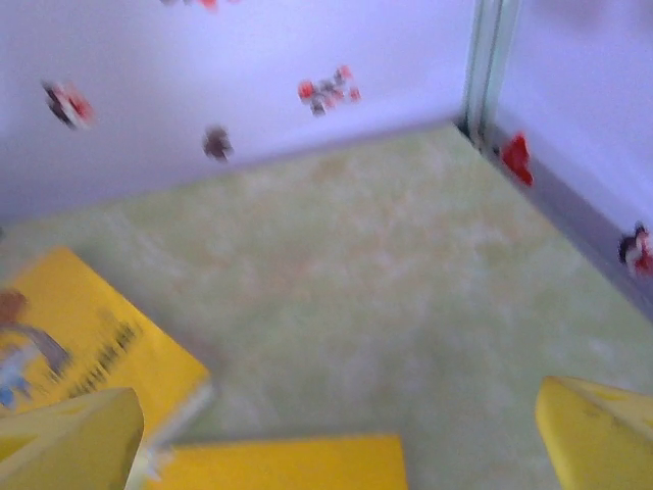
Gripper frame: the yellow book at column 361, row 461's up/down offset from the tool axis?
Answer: 4.9 inches down
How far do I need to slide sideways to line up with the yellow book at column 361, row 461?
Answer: 0.6 inches to the right
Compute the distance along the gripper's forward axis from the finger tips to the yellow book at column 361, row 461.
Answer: 3.0 inches
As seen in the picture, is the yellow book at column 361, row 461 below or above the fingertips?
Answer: below
